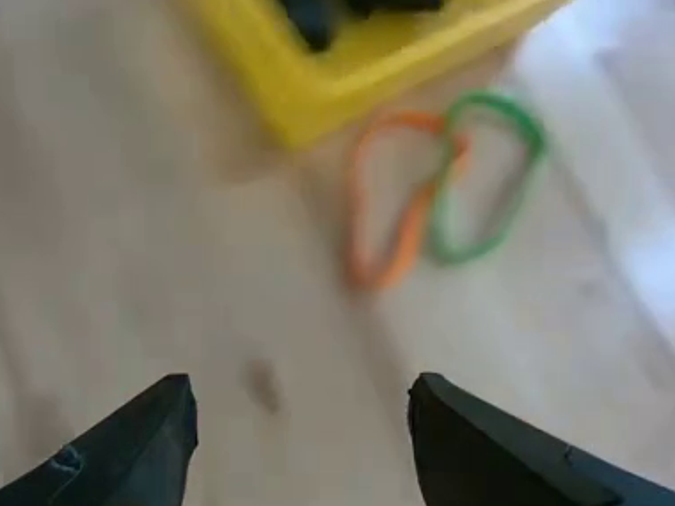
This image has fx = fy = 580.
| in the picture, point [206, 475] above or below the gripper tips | Below |
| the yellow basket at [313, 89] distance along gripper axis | 62 millimetres |
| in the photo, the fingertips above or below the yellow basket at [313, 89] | Below |
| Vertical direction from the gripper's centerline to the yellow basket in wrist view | Up |
